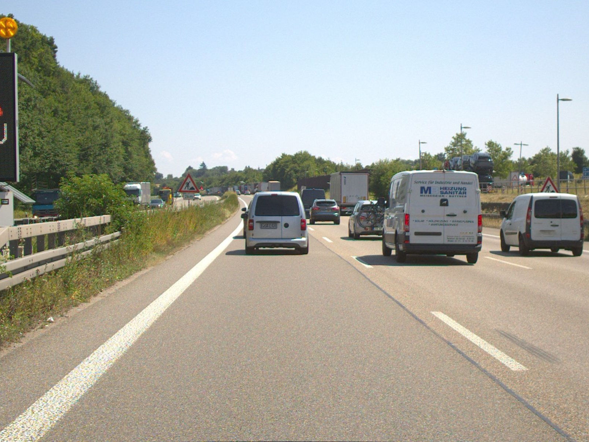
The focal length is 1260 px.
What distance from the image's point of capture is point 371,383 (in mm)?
10839

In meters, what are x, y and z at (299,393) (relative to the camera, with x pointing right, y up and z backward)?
(0.04, -1.39, -10.30)

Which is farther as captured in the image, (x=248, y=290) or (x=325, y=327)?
(x=248, y=290)

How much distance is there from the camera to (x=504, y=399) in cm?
1003

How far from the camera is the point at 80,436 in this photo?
8505 millimetres

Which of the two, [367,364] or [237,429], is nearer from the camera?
[237,429]

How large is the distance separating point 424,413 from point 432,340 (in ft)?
16.4

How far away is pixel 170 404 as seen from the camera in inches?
379

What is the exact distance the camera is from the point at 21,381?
35.9 feet

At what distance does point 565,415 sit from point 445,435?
1.37 meters

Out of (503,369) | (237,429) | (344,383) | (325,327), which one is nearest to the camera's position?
(237,429)

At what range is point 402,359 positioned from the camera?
494 inches

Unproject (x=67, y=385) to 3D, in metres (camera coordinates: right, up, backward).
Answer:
(-1.94, -1.40, -10.76)

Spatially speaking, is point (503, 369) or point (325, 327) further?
point (325, 327)

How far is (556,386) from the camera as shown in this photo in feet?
35.4

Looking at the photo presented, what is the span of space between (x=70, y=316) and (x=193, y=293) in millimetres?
4670

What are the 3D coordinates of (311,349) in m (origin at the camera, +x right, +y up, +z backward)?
(0.18, -1.34, -13.29)

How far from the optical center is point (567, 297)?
20.7 metres

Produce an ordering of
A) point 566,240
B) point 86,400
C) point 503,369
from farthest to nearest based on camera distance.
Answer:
point 566,240 > point 503,369 > point 86,400

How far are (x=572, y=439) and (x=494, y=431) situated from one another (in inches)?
22.9

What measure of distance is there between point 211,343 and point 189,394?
12.3ft

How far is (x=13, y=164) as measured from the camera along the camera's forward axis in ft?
66.3

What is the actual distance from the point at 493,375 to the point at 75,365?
3890 mm
